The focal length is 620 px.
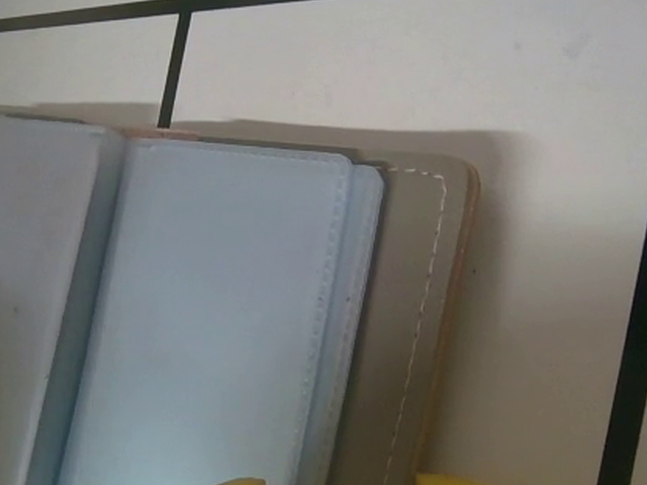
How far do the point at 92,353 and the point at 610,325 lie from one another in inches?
3.80

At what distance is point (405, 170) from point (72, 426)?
86 mm

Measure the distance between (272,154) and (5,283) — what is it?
0.075m

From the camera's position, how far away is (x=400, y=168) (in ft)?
0.311

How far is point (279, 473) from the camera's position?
3.80 inches

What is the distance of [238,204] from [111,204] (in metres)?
0.034

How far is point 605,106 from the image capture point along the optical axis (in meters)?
0.088

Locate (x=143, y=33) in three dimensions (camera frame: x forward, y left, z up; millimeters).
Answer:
(144, 41, 48)

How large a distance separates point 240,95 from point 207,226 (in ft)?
0.097

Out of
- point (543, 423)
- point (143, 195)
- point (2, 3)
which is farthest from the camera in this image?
point (2, 3)

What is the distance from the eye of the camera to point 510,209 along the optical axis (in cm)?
9.3

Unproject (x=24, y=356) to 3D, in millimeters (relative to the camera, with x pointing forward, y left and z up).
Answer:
(130, 64, -25)

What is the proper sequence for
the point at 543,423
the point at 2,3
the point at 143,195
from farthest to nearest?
the point at 2,3
the point at 143,195
the point at 543,423

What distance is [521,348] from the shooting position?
0.289 feet

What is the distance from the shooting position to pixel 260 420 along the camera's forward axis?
0.100 meters

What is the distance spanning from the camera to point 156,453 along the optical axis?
0.111 metres

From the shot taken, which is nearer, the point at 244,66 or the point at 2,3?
the point at 244,66

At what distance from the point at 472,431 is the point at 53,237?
0.307 feet

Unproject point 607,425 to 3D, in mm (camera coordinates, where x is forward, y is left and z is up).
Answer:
(81, -38, -25)

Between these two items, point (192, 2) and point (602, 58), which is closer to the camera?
point (602, 58)

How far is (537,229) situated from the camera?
0.090m

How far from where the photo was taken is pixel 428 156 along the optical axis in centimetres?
9.4

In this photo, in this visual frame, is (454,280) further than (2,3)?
No
